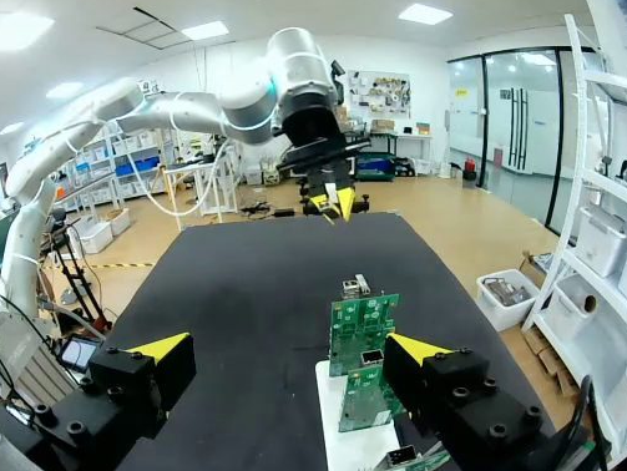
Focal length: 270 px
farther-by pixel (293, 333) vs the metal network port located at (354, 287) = 5.9 inches
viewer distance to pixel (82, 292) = 54.4 inches
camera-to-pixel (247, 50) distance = 127.0 inches
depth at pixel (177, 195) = 137.5 inches
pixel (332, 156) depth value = 13.6 inches
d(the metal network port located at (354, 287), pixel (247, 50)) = 169.1 inches
